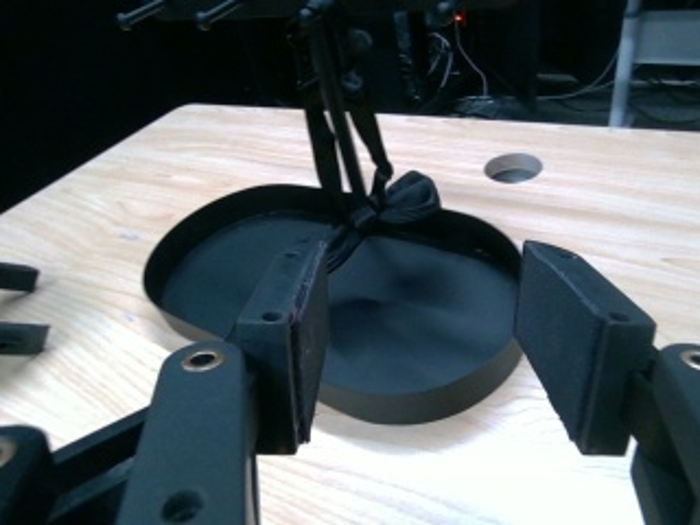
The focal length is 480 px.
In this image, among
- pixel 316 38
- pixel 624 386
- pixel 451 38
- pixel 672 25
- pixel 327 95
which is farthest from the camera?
pixel 451 38

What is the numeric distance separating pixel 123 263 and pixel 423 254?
277 millimetres

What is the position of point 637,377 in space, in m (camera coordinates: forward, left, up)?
(0.069, -0.044, -0.018)

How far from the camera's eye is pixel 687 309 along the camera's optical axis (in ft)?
0.85

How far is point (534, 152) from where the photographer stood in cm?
42.1

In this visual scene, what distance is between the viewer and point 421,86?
5.999ft

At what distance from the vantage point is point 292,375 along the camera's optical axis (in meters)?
0.07

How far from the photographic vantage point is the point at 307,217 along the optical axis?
421 millimetres

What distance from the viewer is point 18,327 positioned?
357 mm

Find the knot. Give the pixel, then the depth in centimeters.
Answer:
(403, 197), 30.2 centimeters

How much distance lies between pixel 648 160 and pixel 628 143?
0.104ft

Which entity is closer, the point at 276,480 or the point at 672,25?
the point at 276,480

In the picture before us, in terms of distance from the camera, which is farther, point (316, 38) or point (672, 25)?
point (672, 25)

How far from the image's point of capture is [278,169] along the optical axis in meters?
0.51

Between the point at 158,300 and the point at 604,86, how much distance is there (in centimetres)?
188.3

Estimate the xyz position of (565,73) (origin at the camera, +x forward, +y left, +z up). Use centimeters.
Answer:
(191.3, -90.0, 79.0)

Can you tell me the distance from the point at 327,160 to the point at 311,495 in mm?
184

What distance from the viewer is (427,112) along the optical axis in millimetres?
1779
